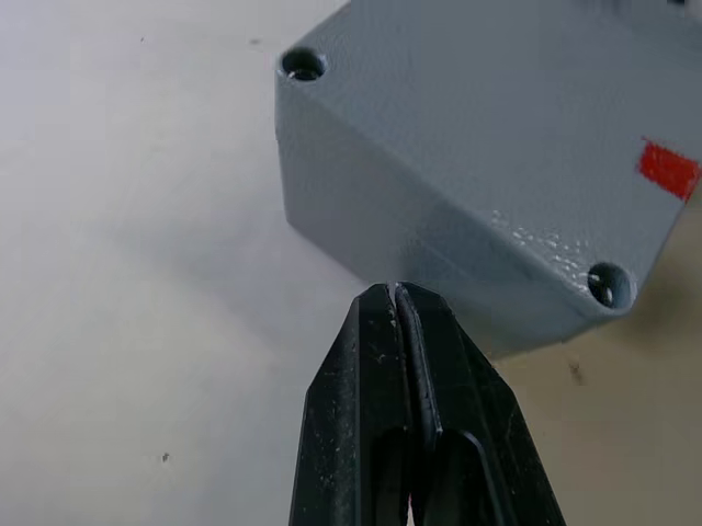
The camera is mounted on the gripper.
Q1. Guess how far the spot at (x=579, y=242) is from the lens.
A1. 6.9 cm

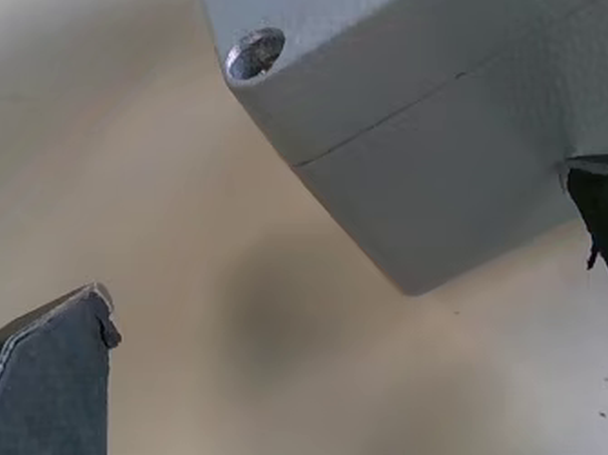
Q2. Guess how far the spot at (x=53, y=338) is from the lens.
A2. 8.7 cm

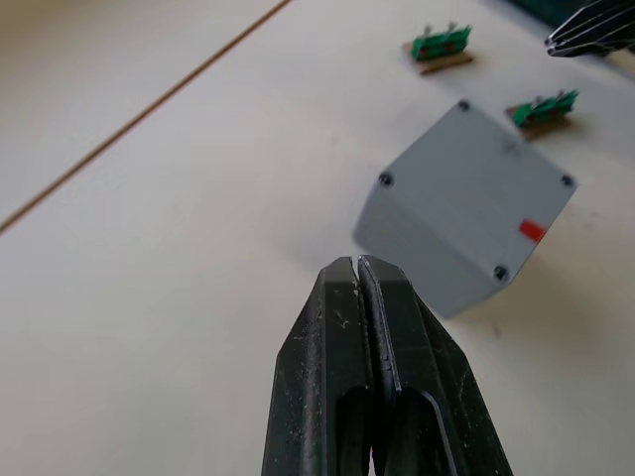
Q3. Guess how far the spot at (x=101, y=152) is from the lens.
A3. 21.8 cm

